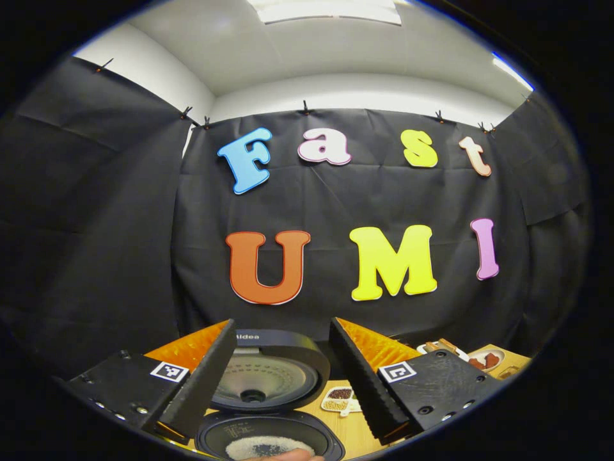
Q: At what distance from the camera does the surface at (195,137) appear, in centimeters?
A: 90.0
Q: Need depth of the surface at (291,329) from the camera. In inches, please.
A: 26.1
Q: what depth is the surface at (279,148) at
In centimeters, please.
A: 89.4
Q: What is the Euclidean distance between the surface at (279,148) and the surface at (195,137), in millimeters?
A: 509
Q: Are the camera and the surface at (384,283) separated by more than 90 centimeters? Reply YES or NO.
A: NO
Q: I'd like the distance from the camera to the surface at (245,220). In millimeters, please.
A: 804
